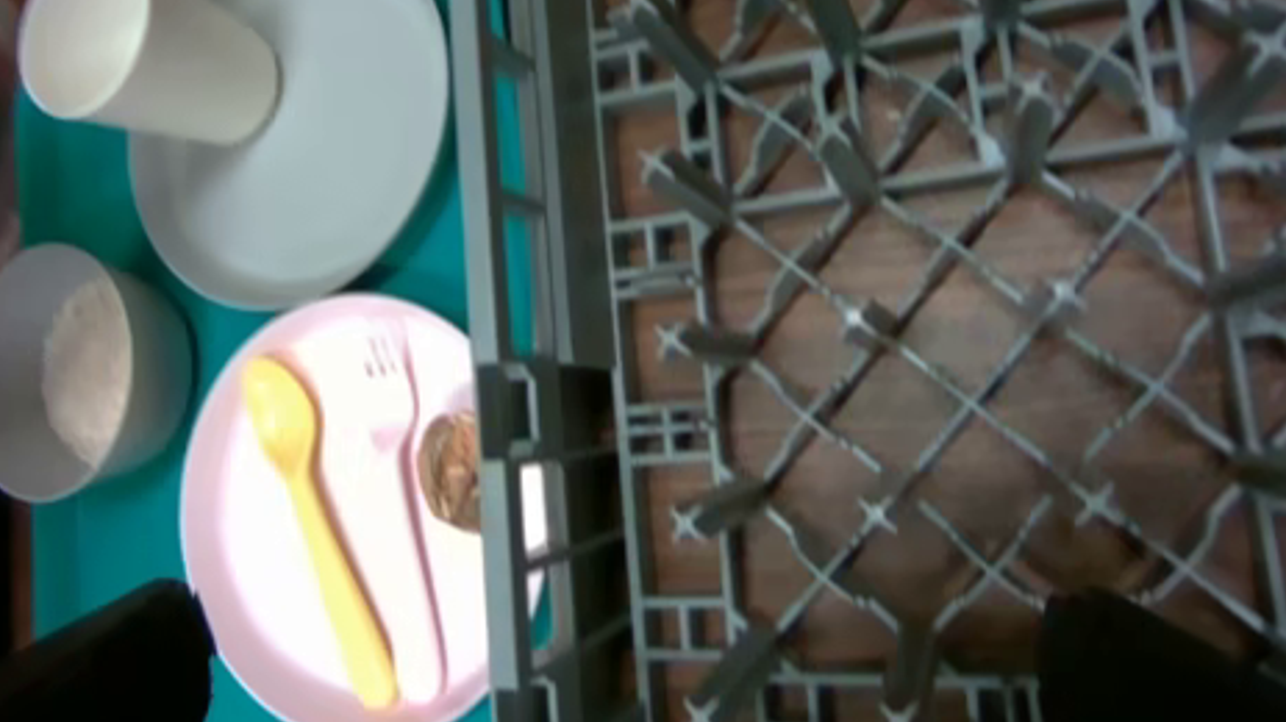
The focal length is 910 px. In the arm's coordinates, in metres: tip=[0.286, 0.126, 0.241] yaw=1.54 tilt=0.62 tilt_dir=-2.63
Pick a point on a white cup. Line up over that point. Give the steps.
White cup: at (145, 59)
Where the gripper would land: (862, 463)
Offset right in the image: about -0.268 m
Offset up in the image: about 0.155 m
Image right, in the arm's axes = (cos(yaw), sin(yaw)) = (cos(1.54), sin(1.54)) = (0.031, 1.000)
Image up, in the arm's axes = (-sin(yaw), cos(yaw)) = (-1.000, 0.031)
Move = offset right * image right + offset up * image up = -0.268 * (0.031, 1.000) + 0.155 * (-1.000, 0.031) = (-0.163, -0.263) m
Goal = tip + move = (0.286, 0.126) + (-0.163, -0.263) = (0.123, -0.137) m
Distance to move = sqrt((-0.163)^2 + (-0.263)^2) = 0.309 m
Lined up already (within 0.02 m)? 0.309 >= 0.02, so no
